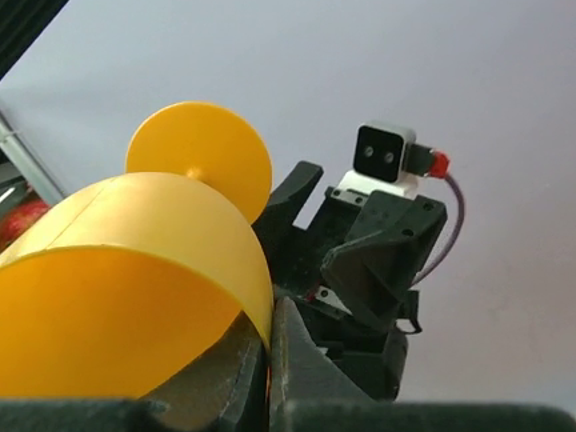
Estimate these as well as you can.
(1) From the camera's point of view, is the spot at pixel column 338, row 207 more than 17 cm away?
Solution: yes
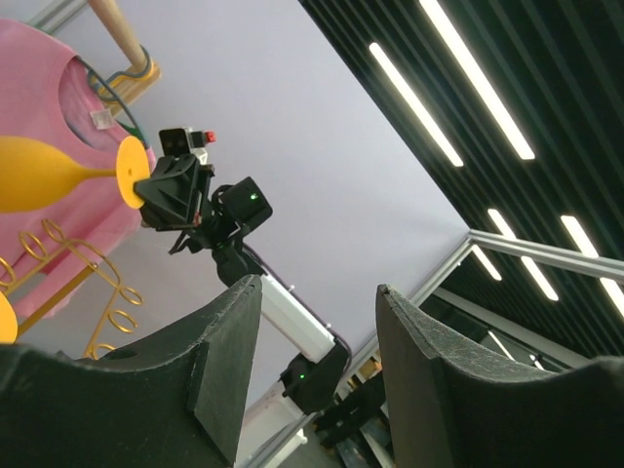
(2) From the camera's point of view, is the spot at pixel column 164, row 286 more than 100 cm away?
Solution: no
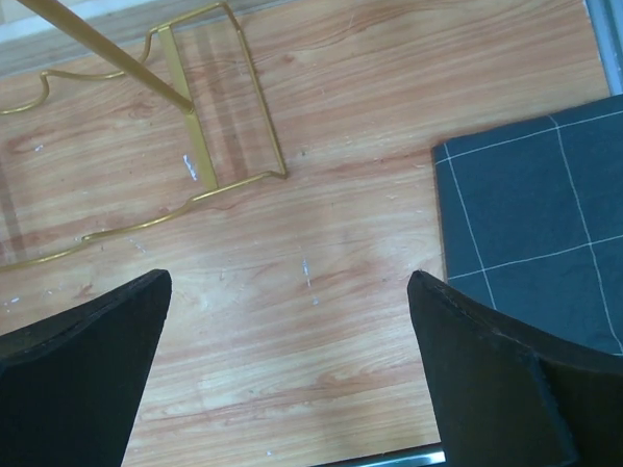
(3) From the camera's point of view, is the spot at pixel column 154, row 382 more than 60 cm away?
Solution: no
